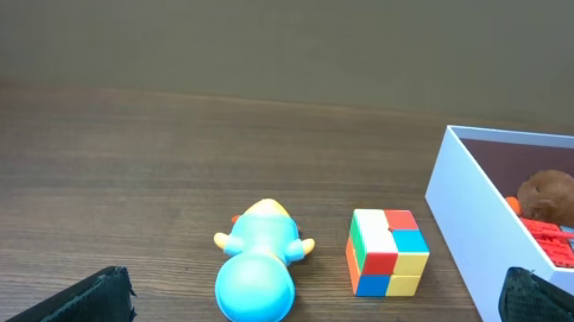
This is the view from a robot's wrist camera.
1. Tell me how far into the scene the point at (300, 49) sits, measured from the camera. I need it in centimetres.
58.1
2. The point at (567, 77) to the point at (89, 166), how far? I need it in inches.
27.8
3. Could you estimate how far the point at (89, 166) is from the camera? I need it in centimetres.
43.1
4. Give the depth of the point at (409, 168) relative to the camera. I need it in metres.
0.474
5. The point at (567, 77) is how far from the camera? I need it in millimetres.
590
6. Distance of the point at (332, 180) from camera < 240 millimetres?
no
